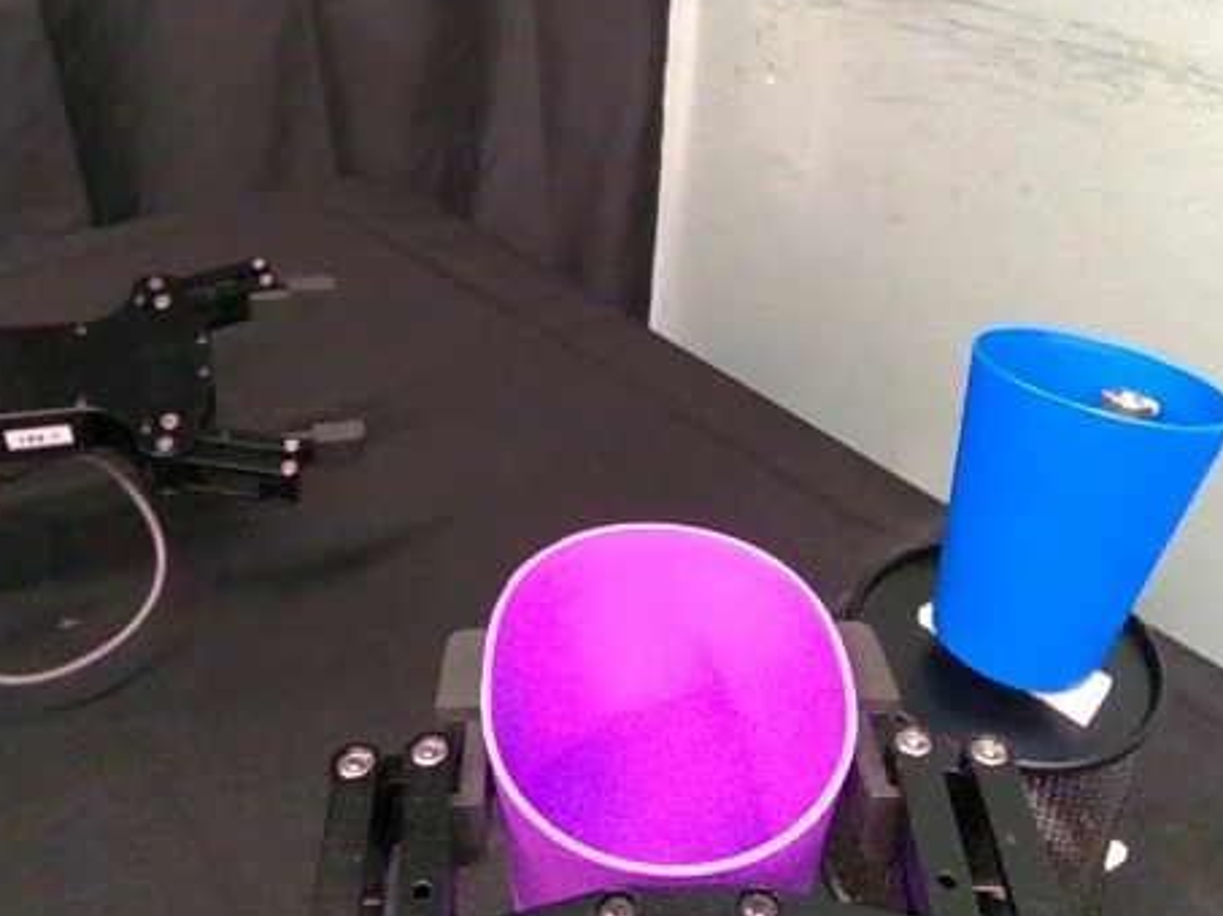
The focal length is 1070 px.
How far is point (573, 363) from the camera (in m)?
0.629
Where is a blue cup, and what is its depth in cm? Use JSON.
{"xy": [1089, 436], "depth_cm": 24.1}
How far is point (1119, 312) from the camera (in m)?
0.721
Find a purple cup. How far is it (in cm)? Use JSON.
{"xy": [646, 647], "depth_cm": 16.9}
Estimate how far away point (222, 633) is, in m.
0.432
